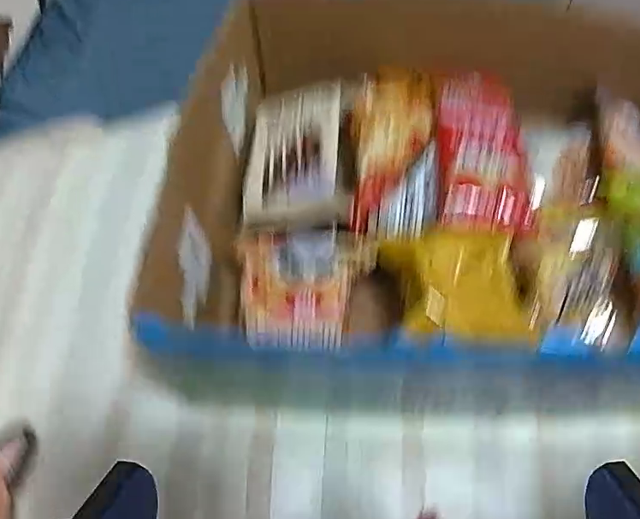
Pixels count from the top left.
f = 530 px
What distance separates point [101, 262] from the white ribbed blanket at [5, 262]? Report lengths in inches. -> 3.2 inches
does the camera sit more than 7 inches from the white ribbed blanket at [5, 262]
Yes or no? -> yes
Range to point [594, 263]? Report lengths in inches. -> 11.8 inches
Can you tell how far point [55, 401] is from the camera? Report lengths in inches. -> 11.4 inches
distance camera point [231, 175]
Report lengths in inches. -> 13.8 inches
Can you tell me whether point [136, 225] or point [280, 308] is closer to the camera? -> point [280, 308]
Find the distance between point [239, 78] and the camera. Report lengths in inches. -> 14.0 inches
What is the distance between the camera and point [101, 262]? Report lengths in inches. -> 13.0 inches
